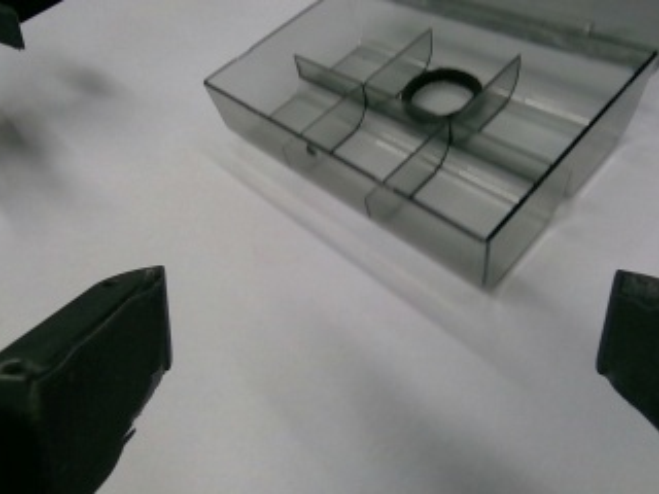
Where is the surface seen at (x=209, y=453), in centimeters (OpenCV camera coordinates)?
(-4.7, 8.1, 17.4)

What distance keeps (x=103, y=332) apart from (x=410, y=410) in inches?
5.04

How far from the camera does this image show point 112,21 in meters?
0.45

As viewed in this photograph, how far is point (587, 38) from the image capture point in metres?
0.20

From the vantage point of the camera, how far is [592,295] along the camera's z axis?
0.565 ft

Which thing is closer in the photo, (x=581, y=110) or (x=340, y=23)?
(x=581, y=110)

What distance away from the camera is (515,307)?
177mm

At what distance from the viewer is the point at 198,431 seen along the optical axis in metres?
0.18

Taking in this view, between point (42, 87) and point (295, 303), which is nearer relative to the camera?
point (295, 303)

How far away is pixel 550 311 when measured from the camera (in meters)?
0.17

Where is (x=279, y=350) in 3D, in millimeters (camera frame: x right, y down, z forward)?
(-22, 45, 192)

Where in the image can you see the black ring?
(441, 91)

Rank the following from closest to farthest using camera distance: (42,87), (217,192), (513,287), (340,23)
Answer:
1. (513,287)
2. (217,192)
3. (340,23)
4. (42,87)

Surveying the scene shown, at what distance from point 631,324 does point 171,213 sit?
234 millimetres

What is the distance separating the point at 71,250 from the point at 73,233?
1.4cm

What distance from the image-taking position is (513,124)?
0.23 metres

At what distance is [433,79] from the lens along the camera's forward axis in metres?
0.27

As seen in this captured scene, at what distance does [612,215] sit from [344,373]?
0.436 feet
